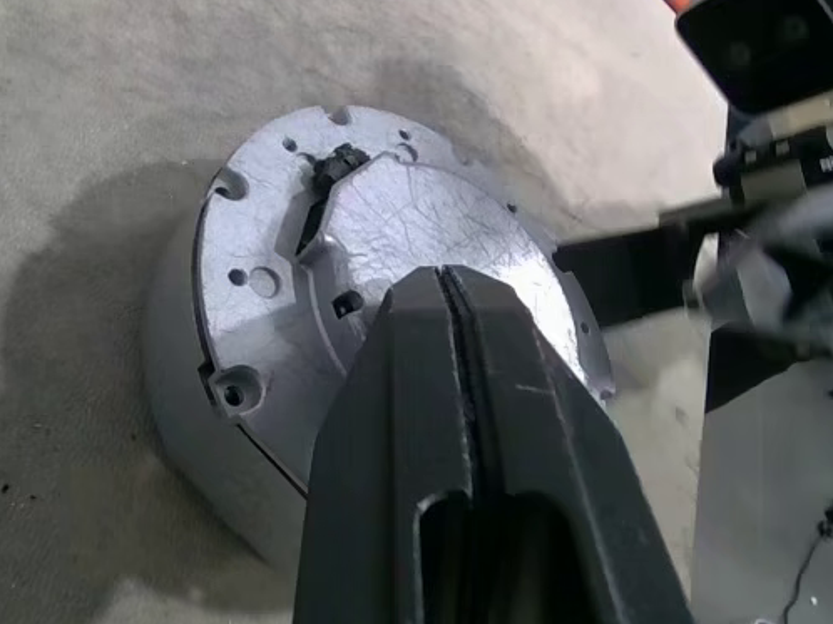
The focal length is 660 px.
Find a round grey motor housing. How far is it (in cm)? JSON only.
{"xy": [332, 204], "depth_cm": 11.7}
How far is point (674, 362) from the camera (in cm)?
23.7
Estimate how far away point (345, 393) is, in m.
0.070
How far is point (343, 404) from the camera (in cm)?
6.8
